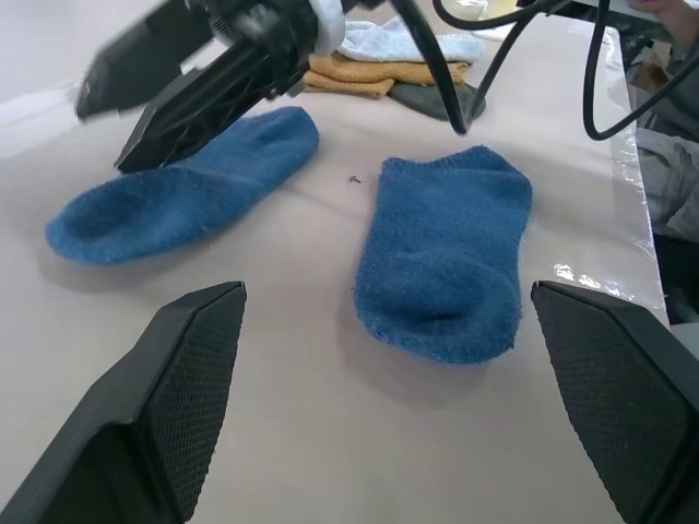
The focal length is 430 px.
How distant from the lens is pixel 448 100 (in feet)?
0.743

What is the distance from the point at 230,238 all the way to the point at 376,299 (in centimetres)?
8.8

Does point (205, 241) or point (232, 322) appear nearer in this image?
point (232, 322)

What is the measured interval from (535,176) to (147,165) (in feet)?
0.816

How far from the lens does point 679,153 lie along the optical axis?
2.810 feet

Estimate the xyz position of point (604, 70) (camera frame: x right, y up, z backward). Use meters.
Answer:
(0.293, 0.221, -0.484)

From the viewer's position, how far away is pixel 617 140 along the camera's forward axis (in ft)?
1.147

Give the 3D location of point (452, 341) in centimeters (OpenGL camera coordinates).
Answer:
(3.9, -3.0, -16.0)

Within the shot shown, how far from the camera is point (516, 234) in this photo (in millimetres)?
236

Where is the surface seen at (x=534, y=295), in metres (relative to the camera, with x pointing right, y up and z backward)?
(0.045, -0.008, -0.104)

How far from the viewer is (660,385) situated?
0.061 meters

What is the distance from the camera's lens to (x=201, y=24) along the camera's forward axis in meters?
0.192

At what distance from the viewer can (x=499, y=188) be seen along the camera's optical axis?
10.45 inches

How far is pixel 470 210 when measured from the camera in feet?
0.803

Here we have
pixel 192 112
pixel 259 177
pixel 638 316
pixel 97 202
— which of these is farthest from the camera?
pixel 259 177

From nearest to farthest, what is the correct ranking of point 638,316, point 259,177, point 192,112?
1. point 638,316
2. point 192,112
3. point 259,177

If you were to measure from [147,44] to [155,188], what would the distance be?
0.210 feet

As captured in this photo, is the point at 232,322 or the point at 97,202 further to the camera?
the point at 97,202

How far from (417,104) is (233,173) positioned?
0.178m

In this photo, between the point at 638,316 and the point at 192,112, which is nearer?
the point at 638,316

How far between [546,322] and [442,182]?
0.581ft

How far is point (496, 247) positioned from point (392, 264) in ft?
0.205

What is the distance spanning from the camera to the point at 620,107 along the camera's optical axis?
401 mm
